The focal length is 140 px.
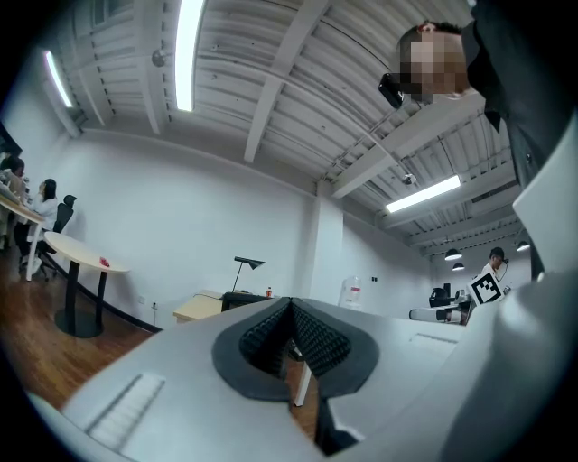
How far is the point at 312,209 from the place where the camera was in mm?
2454

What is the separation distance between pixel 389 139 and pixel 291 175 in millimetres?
1656

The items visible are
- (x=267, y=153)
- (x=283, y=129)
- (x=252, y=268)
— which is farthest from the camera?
(x=267, y=153)

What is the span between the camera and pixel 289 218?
2214mm

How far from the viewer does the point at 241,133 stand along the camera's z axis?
185.1cm

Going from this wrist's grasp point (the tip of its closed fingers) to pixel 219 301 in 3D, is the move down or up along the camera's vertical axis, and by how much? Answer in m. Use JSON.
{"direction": "down", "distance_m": 0.634}

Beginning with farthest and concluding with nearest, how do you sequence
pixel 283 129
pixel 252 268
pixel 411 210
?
pixel 411 210
pixel 283 129
pixel 252 268

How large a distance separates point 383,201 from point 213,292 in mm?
3651

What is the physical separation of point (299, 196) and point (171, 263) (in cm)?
222.2

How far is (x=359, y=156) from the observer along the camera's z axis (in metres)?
1.897

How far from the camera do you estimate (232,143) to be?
1.998m

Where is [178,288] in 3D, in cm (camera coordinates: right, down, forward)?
(-136.3, 72.2, 132.8)

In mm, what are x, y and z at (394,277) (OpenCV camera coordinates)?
(2937, 1328, 3118)

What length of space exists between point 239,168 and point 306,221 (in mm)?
1445

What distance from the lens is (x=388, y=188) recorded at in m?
2.337

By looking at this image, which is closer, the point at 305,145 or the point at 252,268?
the point at 252,268

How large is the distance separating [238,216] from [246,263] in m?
0.686

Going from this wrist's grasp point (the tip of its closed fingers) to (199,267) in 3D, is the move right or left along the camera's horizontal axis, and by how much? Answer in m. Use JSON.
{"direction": "left", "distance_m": 1.143}

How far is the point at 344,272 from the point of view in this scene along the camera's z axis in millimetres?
2427

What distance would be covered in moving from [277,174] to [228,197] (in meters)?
0.904

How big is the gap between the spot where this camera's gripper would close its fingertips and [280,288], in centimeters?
193.9

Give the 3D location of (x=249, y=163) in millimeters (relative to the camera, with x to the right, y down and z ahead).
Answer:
(-639, -1087, 2047)

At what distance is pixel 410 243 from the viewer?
3833 millimetres

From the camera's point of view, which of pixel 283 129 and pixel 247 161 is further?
pixel 247 161

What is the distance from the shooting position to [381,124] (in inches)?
50.93

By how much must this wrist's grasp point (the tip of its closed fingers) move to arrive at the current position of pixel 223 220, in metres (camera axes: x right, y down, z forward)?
(-0.913, -0.184, 1.665)

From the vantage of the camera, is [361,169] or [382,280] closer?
[361,169]
